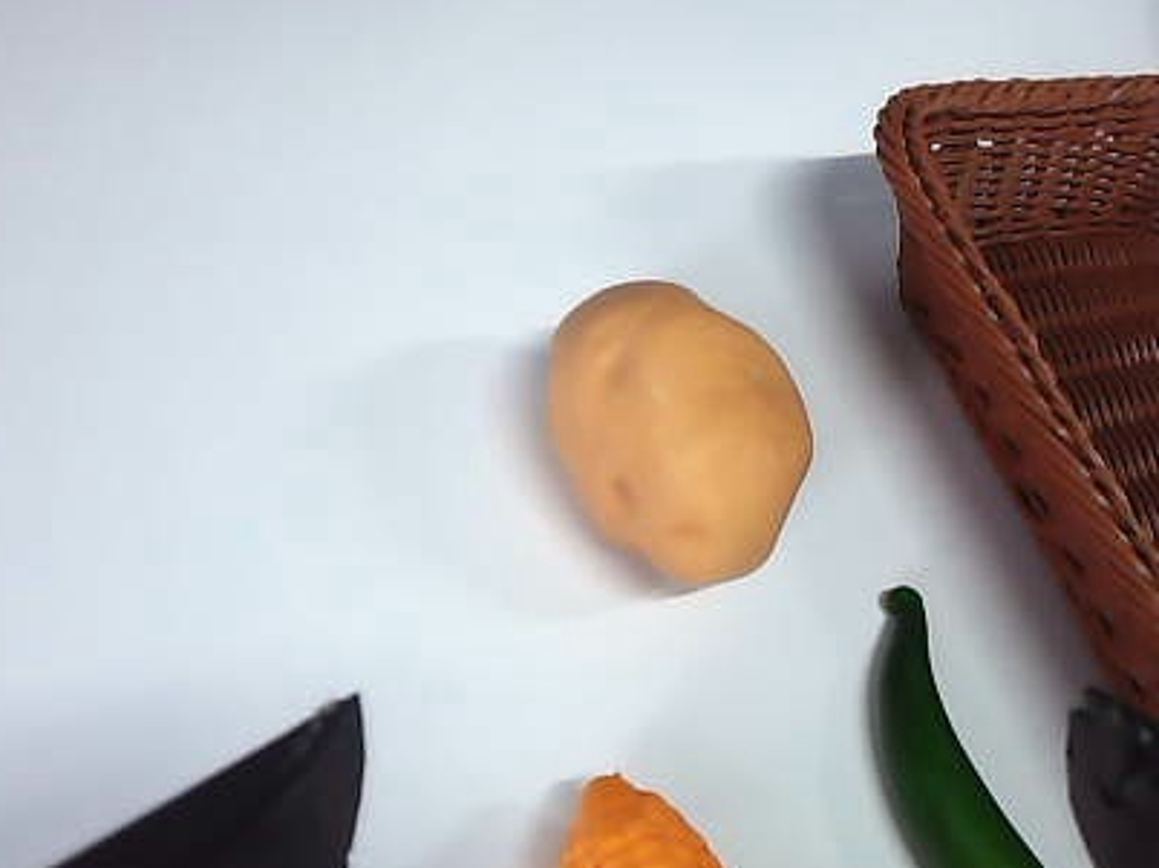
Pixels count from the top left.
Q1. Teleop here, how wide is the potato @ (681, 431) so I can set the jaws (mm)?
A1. ~74 mm

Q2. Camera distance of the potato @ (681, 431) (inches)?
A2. ~12.9 in

